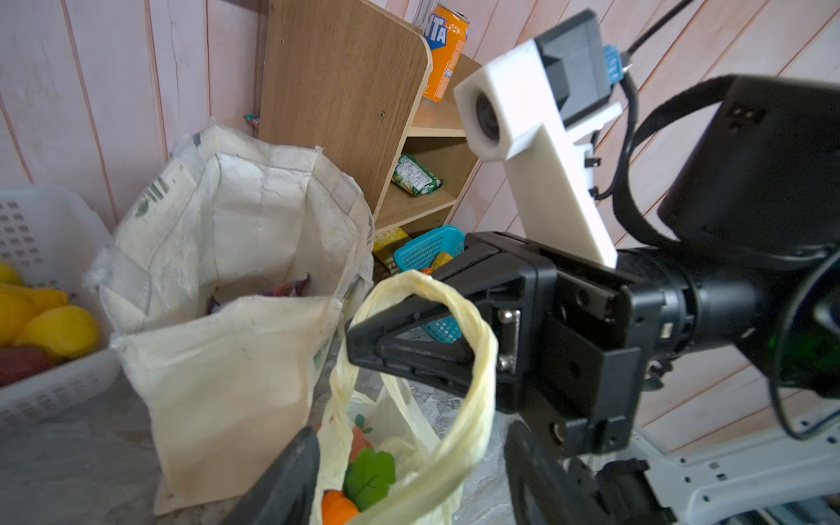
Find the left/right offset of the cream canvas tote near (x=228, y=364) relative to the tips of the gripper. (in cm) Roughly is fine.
left: 13 centimetres
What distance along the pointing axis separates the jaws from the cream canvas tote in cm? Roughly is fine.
11 centimetres
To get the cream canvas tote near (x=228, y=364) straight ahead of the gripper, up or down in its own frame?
down
